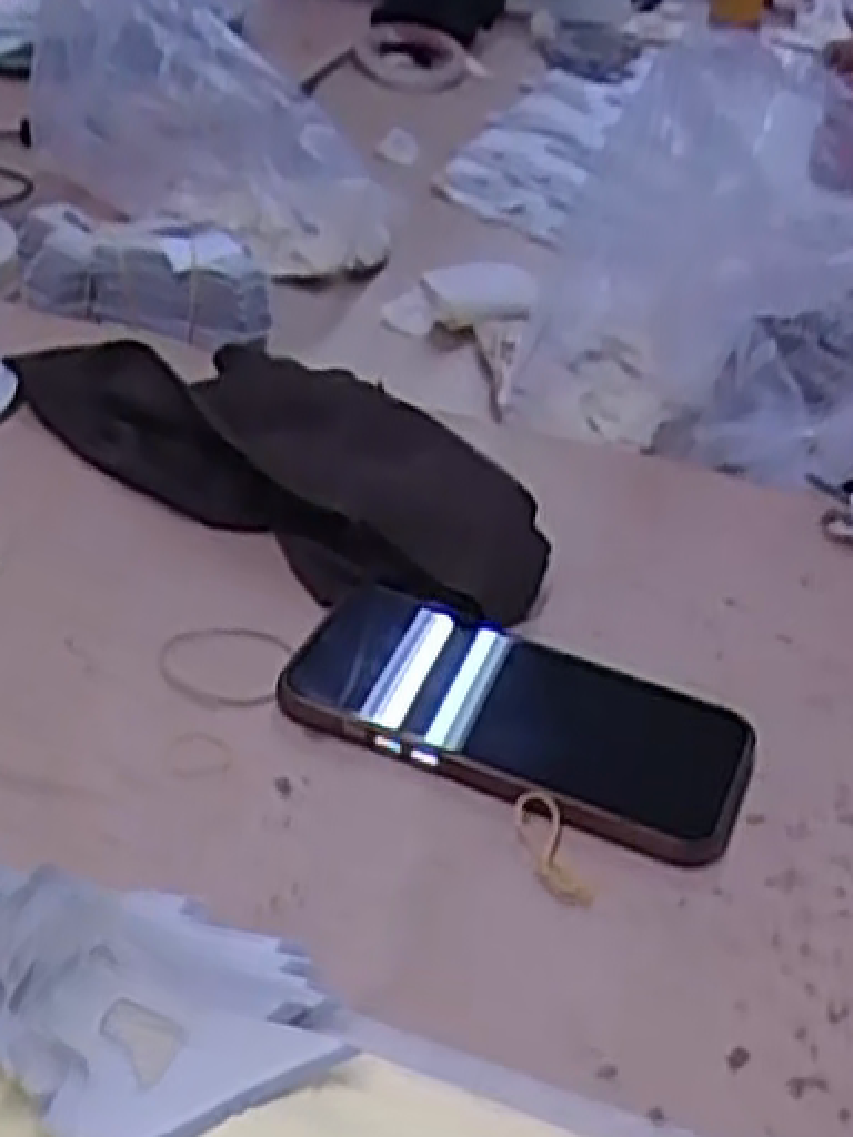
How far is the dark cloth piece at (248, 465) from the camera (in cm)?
66.0
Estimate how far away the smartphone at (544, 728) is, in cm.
54.2
